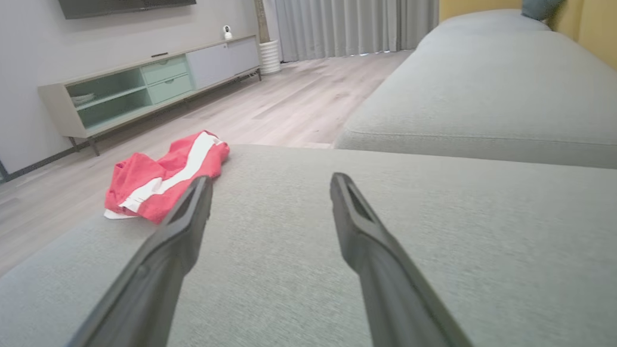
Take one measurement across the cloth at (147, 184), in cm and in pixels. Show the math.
True size ≈ 21.1 cm
Edge pixels: (108, 217), (212, 133)
Size in the image = √((212 − 108)² + (217 − 133)²) = 134 px
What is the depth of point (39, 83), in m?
1.924
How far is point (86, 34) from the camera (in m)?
2.125
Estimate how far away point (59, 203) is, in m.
1.408
